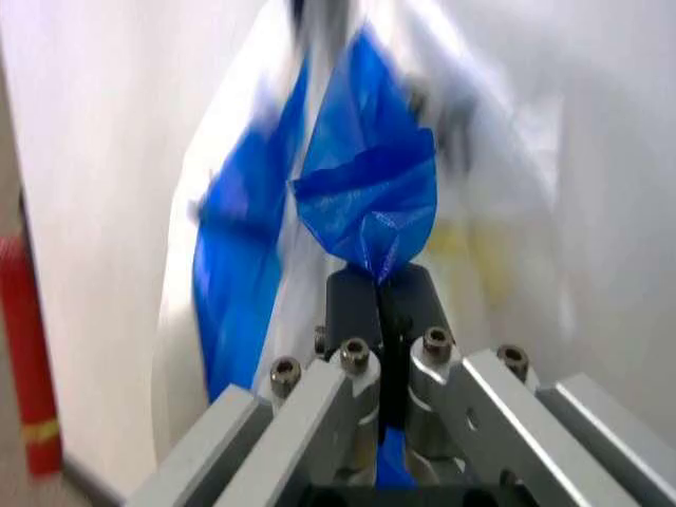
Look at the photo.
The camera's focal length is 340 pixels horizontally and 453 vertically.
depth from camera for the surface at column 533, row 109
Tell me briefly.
Around 0.213 m.
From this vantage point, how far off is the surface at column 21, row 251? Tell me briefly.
I'd say 0.732 m.
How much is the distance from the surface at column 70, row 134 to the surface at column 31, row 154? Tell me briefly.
Estimated: 0.181 m.
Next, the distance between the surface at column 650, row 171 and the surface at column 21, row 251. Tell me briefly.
Best guess: 1.013 m.
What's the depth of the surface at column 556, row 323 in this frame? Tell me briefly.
Roughly 0.221 m from the viewpoint.
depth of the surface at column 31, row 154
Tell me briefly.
Roughly 0.664 m.
